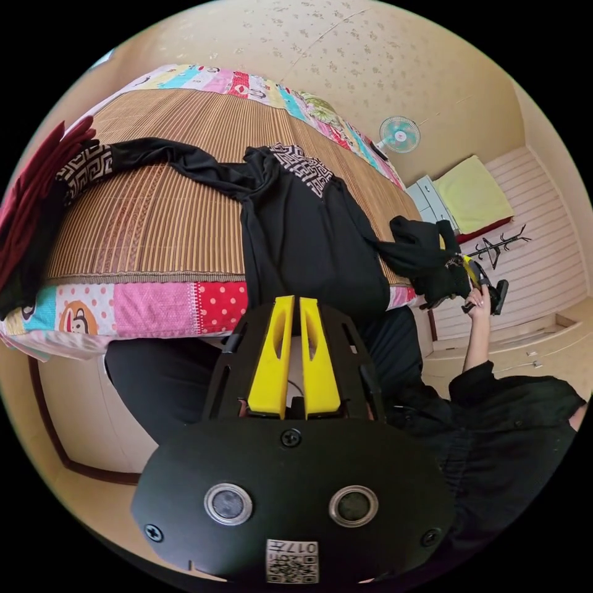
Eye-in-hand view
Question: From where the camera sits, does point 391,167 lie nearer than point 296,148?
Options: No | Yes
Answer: No

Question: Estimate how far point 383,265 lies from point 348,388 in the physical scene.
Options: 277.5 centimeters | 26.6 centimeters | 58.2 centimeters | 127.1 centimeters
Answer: 58.2 centimeters

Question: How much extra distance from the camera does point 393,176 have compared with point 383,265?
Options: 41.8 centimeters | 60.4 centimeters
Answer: 60.4 centimeters

